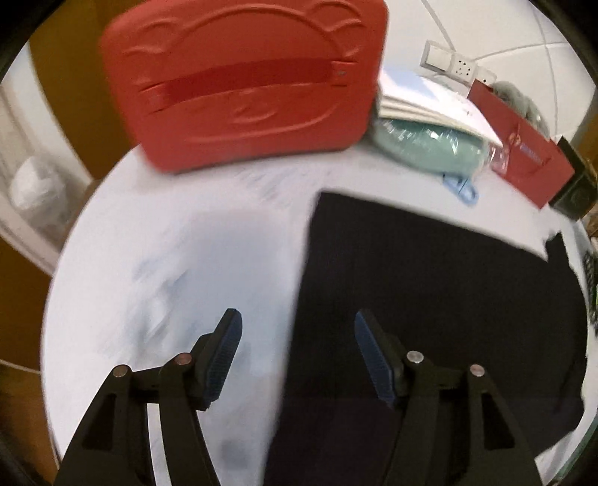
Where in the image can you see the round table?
(179, 262)

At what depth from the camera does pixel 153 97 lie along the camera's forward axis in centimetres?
15.7

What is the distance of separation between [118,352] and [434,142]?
0.436 metres

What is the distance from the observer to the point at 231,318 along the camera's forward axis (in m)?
0.108

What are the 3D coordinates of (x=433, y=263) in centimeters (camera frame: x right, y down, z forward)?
(14.5, 1.1, 21.3)

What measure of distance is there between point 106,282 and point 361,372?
0.278 m

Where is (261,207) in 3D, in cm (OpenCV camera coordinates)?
(-3.7, -4.9, 24.2)

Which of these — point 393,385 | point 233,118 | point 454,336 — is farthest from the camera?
point 233,118

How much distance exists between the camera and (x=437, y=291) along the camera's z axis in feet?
0.650

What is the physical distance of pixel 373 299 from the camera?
19.6 centimetres

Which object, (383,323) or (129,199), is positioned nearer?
(383,323)

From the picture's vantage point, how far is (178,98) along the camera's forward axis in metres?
0.168

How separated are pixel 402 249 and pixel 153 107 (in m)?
0.298

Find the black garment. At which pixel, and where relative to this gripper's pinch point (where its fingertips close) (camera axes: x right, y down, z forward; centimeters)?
[429,299], offset (13.0, 1.0, 6.4)

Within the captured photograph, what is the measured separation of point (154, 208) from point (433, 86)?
1.316 ft

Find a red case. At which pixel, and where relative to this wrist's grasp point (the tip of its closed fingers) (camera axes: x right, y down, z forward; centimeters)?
[247, 82], offset (-4.6, -19.8, 4.3)

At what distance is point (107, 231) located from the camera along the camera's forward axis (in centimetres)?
22.6

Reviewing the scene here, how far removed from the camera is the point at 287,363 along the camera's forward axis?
0.562 ft

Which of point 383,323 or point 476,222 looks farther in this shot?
point 476,222

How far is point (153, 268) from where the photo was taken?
20.6cm
